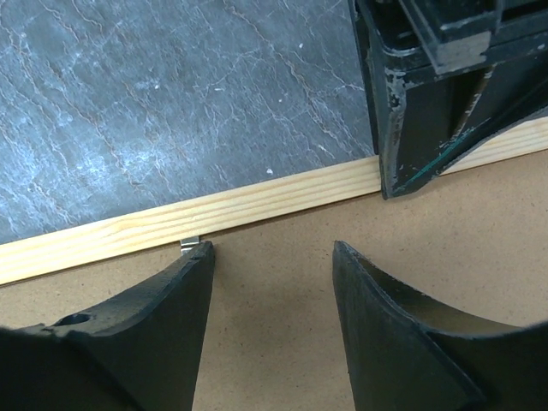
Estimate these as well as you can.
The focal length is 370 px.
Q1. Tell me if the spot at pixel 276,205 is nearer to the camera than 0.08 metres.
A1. no

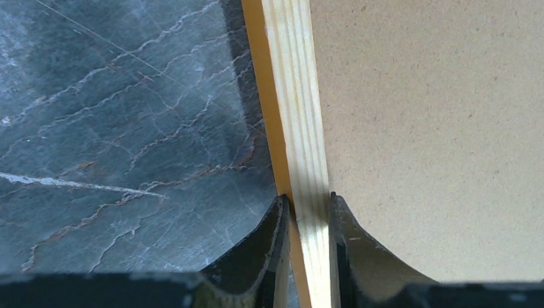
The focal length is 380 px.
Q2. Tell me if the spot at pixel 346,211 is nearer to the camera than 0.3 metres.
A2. yes

